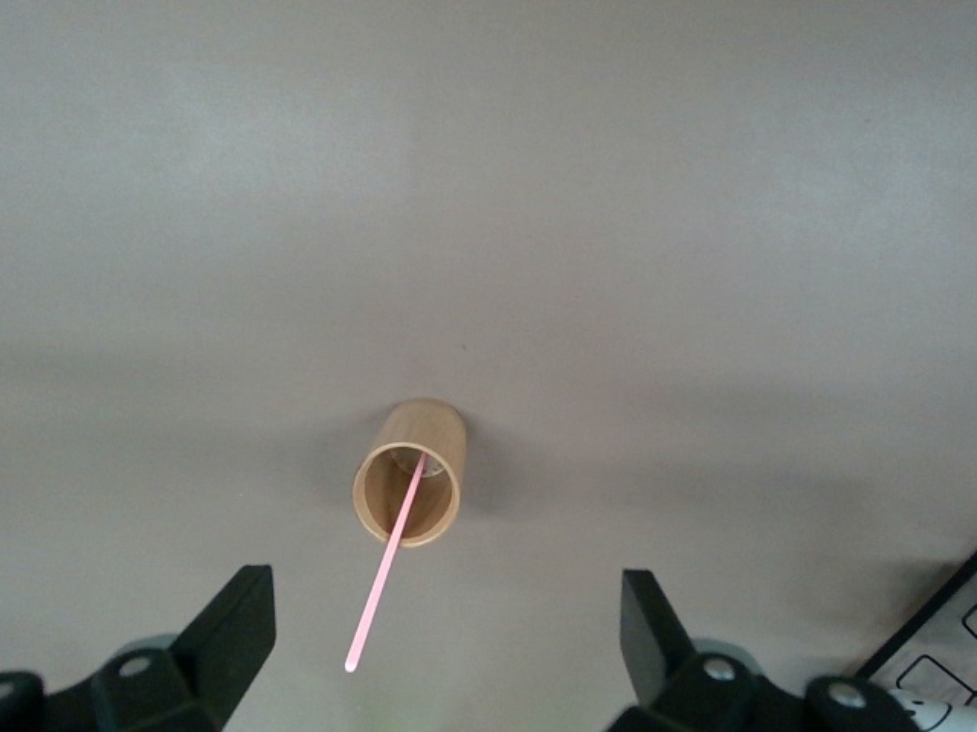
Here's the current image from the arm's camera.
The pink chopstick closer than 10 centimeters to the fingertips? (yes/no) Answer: no
